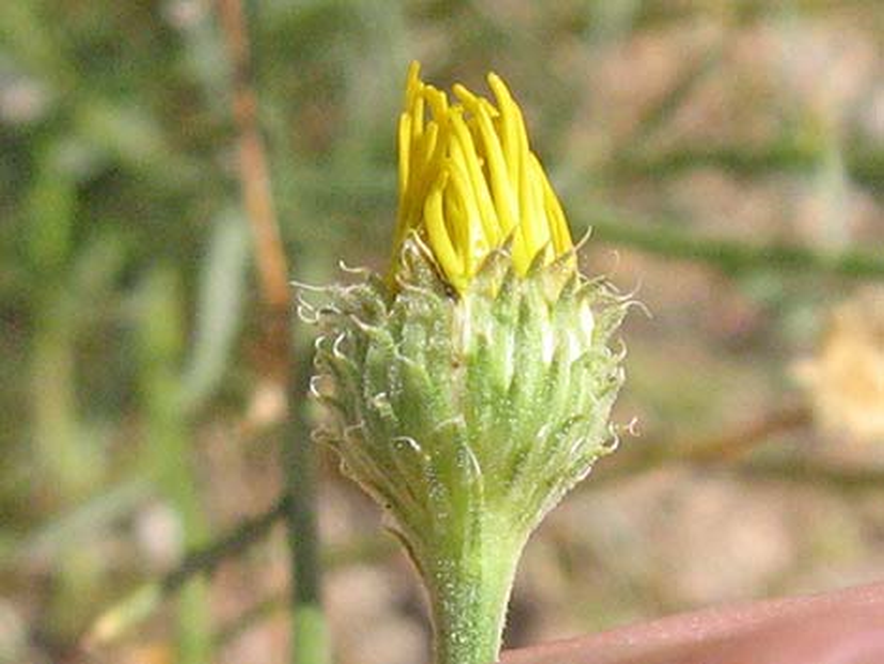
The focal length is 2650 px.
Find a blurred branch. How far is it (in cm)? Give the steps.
Location: (702, 446)
Endpoints: (584, 484), (809, 416)
Size in the image = sqrt((809 - 584)^2 + (484 - 416)^2) = 235 px
Actual size: about 1.2 cm
Depth = focal length * actual size / size in the image = 2650 * 1.2 / 235 = 13.5 cm
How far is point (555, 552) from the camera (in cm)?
17.2
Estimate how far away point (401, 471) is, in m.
0.09
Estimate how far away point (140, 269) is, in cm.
15.2
